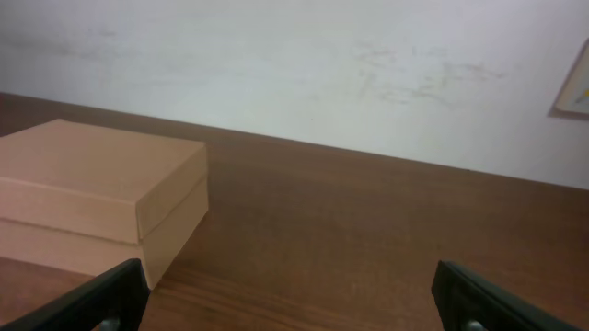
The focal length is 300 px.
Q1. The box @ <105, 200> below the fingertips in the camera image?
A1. No.

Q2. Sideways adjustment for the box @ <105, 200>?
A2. 15 centimetres to the left.

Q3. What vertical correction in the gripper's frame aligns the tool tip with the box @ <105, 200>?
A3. 5 centimetres down.

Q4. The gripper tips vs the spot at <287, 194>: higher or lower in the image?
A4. Lower.

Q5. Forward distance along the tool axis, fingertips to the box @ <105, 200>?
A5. 13 centimetres.

